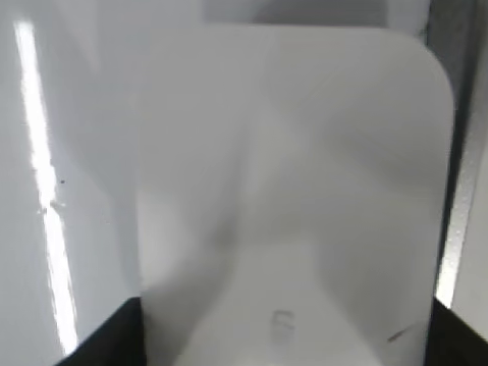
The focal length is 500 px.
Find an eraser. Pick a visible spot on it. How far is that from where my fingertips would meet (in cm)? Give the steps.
Where the fingertips would meet: at (279, 326), depth ≈ 12.1 cm
Eraser: at (282, 180), depth ≈ 9.0 cm
Forward = object depth - fingertip depth = 9.0 - 12.1 = -3.1 cm
Right of the fingertips ≈ 0.1 cm
Down from the fingertips ≈ -3.3 cm
Straight-line distance = √(forward² + right² + down²) = √((-3.1)² + 0.1² + (-3.3)²) = 4.5 cm
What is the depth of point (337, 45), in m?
0.085
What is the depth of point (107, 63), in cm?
12.8
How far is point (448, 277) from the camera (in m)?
0.144
